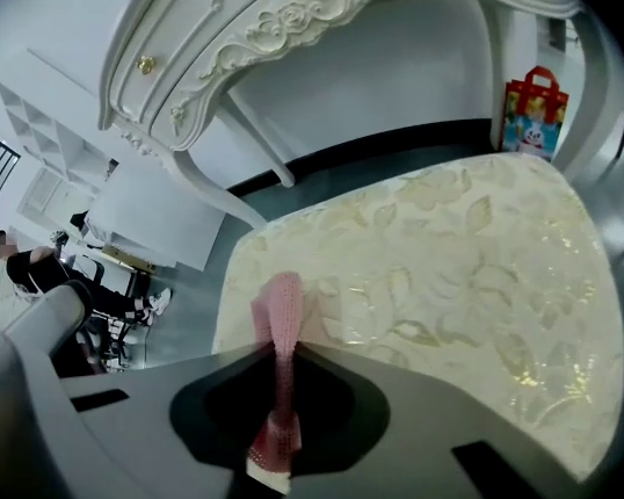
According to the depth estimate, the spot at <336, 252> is 12.0 cm from the camera.
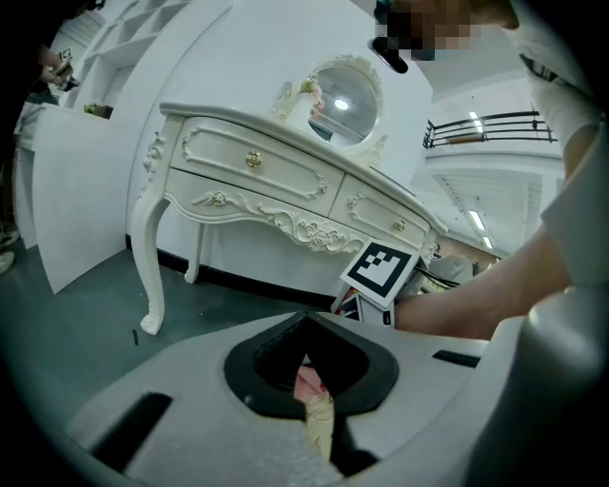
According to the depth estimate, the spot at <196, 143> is 21.5 cm from the camera.
